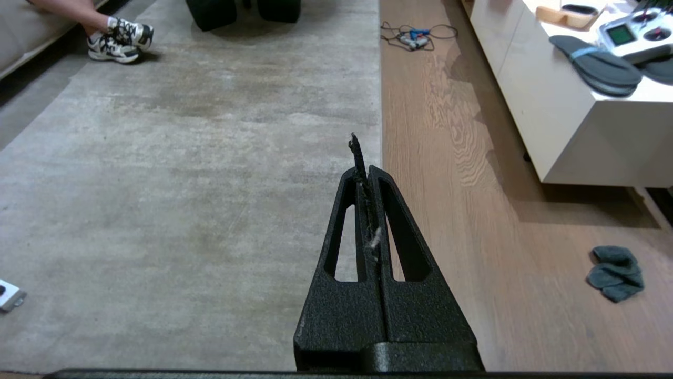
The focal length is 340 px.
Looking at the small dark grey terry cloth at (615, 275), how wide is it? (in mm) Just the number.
131
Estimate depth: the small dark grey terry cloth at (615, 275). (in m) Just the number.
0.910
